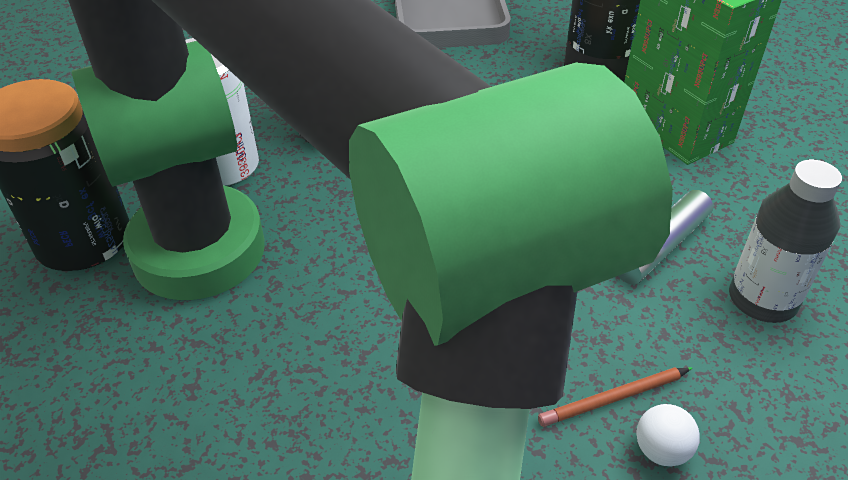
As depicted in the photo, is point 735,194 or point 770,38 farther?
point 770,38

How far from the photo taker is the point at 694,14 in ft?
2.203

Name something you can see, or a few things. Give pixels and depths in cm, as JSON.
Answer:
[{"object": "bottle", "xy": [788, 244], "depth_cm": 56.1}, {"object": "pen", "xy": [611, 396], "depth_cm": 56.1}]

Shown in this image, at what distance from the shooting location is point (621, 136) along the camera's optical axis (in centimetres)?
27.1

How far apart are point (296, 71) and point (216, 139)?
26.0 cm

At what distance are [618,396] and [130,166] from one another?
0.375 m

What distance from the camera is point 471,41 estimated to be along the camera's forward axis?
0.899 m

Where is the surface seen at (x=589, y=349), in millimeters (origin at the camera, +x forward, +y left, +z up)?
(601, -125, -83)

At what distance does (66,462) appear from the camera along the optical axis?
1.770 feet

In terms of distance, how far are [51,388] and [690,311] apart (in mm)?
486

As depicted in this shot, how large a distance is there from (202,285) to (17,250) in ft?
0.605

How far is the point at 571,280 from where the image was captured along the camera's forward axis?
0.921 ft

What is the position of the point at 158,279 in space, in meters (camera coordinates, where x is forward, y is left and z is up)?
(0.622, 0.207, -0.031)

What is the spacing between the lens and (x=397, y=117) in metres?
0.280

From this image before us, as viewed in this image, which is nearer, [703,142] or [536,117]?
[536,117]

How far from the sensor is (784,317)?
614mm

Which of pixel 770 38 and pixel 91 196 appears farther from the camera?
pixel 770 38

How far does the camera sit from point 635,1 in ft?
2.515
